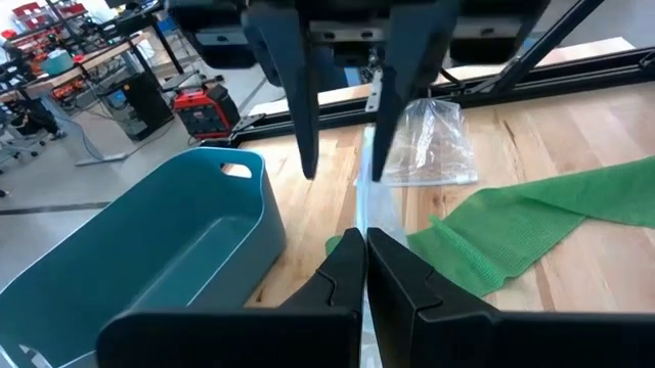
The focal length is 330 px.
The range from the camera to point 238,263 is 34 cm.
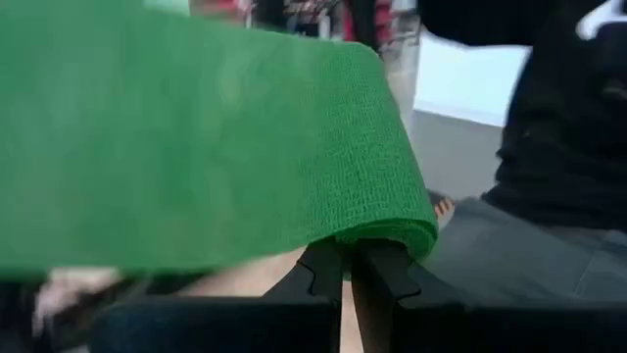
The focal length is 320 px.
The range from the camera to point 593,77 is 47 cm.
